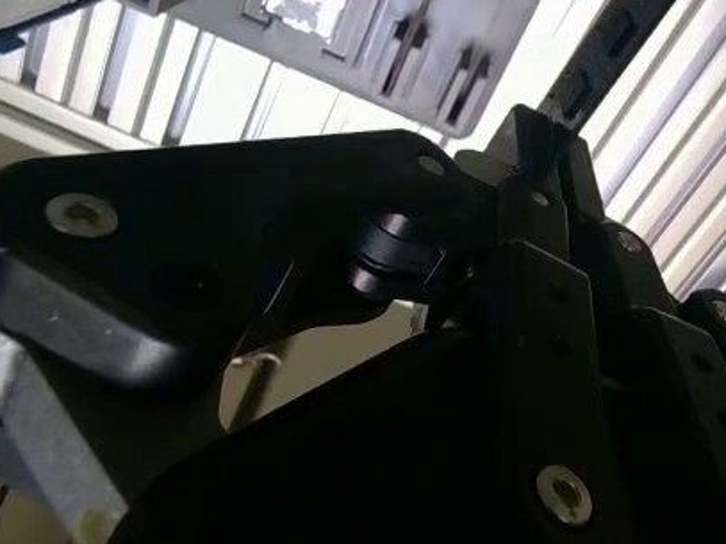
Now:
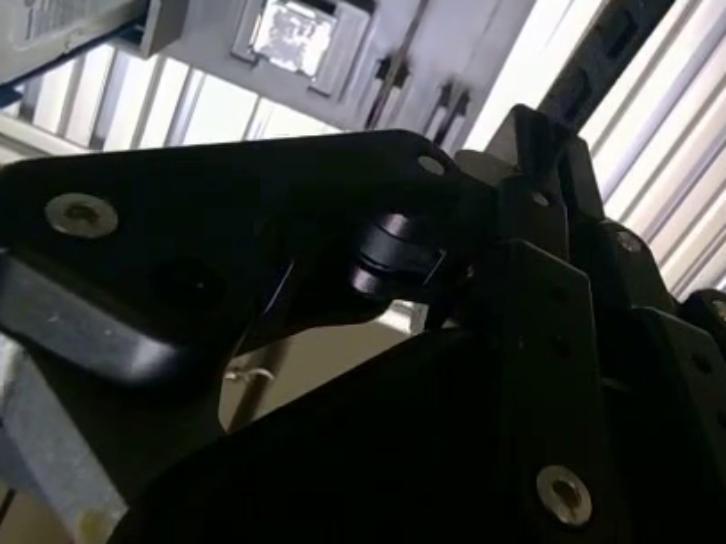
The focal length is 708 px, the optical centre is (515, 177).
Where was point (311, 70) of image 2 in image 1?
[326, 31]
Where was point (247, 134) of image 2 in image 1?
[257, 104]
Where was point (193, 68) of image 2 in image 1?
[203, 31]
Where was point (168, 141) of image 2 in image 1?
[175, 113]
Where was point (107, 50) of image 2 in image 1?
[114, 7]
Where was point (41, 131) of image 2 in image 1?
[44, 98]
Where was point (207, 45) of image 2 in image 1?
[217, 6]
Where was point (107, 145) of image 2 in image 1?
[113, 116]
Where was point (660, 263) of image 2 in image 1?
[685, 237]
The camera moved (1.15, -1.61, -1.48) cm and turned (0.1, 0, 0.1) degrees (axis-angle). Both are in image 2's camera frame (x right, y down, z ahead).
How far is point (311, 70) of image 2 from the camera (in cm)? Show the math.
In image 1: (326, 31)
Lens distortion: small
Without the rotation = (326, 31) rotated by (-0.1, 0, -0.1) degrees = (326, 33)
Disparity in y = 33 - 70 = -37 px
Pixels from centre = 33 - 177 = -144 px
Depth = (focal length · move down - pixels from centre · move ahead) / disparity = (708 · (-1.61) - (-144) · (-1.48)) / (-37) = (-1139.88 - 213.12) / (-37) = -1353 / (-37) = 36.6 cm
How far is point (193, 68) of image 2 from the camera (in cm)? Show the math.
In image 1: (203, 31)
Lens distortion: small
Without the rotation = (203, 31) rotated by (-0.1, 0, -0.1) degrees = (203, 33)
Disparity in y = 33 - 68 = -35 px
Pixels from centre = 33 - 177 = -144 px
Depth = (focal length · move down - pixels from centre · move ahead) / disparity = (708 · (-1.61) - (-144) · (-1.48)) / (-35) = (-1139.88 - 213.12) / (-35) = -1353 / (-35) = 38.7 cm
